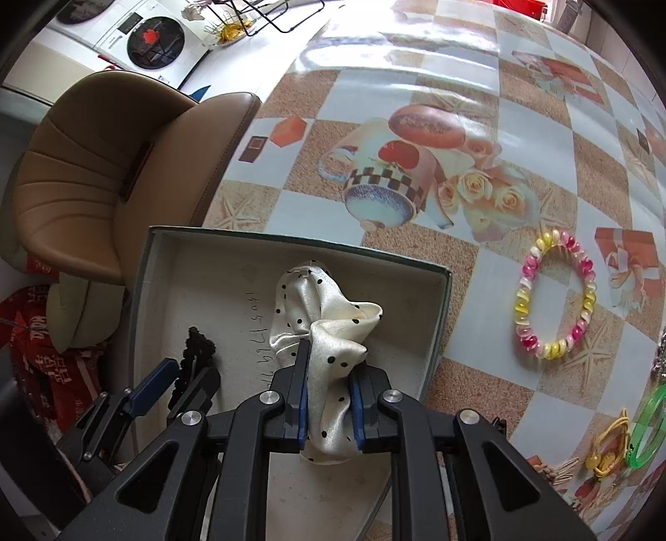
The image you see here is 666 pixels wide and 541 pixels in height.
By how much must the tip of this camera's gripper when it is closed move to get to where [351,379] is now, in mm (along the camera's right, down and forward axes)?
(8, -1, -39)

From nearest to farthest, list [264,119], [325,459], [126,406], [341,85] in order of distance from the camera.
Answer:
[325,459], [126,406], [341,85], [264,119]

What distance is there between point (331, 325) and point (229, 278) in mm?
99

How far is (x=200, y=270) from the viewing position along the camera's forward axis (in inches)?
7.04

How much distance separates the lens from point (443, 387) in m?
0.12

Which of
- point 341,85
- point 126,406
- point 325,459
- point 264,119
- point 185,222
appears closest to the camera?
point 325,459

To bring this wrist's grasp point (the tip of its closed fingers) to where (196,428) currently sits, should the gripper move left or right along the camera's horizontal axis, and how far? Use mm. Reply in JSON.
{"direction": "left", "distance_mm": 39}

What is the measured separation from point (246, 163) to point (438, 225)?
0.15 m

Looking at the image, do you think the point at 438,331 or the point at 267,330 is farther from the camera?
the point at 267,330

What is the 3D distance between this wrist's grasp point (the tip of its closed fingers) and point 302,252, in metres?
0.06

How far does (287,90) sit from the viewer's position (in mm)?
180

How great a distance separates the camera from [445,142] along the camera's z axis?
13.3cm

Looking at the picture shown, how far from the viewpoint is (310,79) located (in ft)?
0.57

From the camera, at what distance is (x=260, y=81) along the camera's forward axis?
38.83 inches

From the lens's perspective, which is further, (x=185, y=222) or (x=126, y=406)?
(x=185, y=222)

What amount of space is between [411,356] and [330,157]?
0.442 feet

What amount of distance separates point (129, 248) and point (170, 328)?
1.378 ft

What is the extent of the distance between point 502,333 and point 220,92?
1.67m

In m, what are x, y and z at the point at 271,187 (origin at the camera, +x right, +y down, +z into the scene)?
(-0.039, -0.070, 0.172)

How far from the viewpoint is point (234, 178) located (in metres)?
0.18

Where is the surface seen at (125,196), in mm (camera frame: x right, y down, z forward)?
(-511, -224, 475)

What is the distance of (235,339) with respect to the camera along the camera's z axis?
16.1 centimetres

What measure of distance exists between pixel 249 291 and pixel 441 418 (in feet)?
0.43

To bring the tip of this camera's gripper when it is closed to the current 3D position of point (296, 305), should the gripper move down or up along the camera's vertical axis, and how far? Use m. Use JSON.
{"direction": "up", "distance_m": 0.026}

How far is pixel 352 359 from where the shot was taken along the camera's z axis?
90 mm

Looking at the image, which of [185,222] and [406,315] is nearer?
[406,315]

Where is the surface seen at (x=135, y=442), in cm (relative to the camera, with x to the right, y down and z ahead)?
(-18.4, 15.2, 16.0)
